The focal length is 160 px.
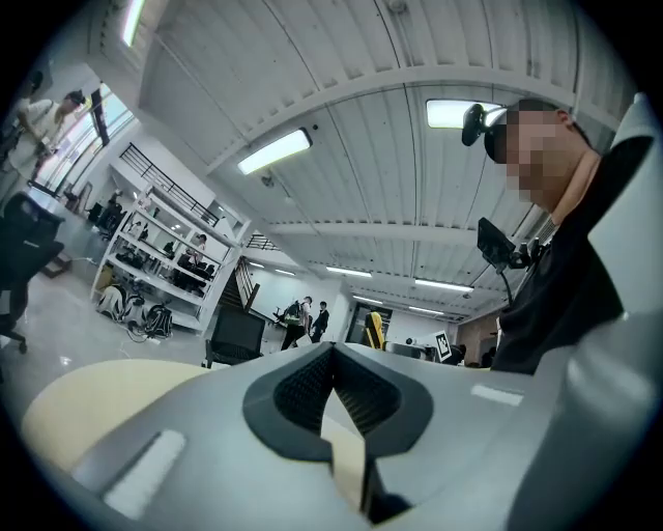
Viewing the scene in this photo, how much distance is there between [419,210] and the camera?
1876 millimetres

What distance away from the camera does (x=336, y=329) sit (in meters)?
4.552

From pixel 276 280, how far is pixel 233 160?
417.0 cm

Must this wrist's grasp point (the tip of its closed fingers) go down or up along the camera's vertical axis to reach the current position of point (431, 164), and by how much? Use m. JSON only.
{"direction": "up", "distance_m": 1.083}

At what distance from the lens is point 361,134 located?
4.181 ft

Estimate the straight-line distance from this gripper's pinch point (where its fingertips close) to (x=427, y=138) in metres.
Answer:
1.775

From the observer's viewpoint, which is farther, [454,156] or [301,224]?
[301,224]

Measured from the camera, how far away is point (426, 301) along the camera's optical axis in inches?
168.10

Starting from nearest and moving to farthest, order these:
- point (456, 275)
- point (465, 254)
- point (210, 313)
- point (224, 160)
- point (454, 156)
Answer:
point (454, 156)
point (224, 160)
point (465, 254)
point (210, 313)
point (456, 275)

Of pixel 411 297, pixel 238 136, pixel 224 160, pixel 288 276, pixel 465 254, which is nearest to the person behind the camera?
pixel 238 136

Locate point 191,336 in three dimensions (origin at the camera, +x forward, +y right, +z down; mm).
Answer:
(2034, -2422, 1243)

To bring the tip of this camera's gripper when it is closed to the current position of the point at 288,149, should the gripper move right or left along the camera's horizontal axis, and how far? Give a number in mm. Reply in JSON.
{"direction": "left", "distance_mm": 420}

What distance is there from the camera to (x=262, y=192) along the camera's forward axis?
2.662 m

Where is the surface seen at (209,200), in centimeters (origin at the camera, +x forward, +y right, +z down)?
(638.4, -607.9, -323.3)

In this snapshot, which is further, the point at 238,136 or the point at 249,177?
the point at 249,177

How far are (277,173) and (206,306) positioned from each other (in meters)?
2.746

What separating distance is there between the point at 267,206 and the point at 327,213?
137.3 cm

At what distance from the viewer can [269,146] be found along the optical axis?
1309 millimetres

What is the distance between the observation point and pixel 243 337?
4.151 feet

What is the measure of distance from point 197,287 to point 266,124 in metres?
5.384

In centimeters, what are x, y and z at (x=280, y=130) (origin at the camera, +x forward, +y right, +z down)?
(142.4, -58.2, -155.3)

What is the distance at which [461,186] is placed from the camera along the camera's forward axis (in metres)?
1.311

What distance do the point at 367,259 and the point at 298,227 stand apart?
1.793 meters

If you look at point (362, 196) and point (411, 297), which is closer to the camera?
point (362, 196)

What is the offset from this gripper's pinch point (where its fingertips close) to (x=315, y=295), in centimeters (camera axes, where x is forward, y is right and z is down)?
(472.3, -49.3, 89.3)

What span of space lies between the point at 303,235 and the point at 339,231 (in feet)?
4.015

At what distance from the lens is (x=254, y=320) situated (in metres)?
1.403
